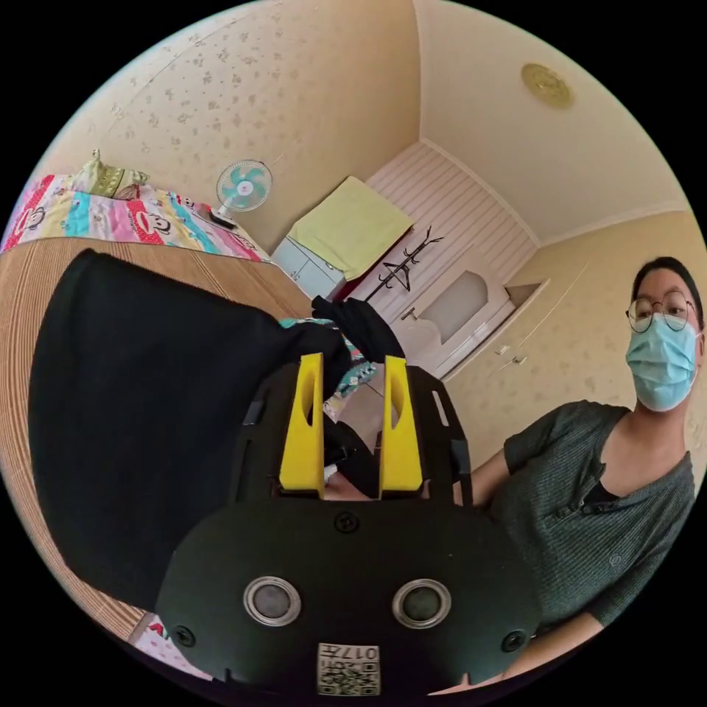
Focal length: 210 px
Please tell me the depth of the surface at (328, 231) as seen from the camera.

The camera is separated from the surface at (328, 231) by 1.97 m.

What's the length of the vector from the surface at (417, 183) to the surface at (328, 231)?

distance from the surface at (417, 183) to the surface at (328, 231) is roughly 1.27 m

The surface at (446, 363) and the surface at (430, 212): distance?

The actual distance between the surface at (446, 363) and the surface at (430, 212) is close to 1.83 m.

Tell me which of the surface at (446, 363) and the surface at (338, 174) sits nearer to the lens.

Of the surface at (338, 174) and the surface at (446, 363), the one nearer the lens is the surface at (338, 174).

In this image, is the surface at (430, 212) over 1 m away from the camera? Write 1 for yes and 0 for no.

1

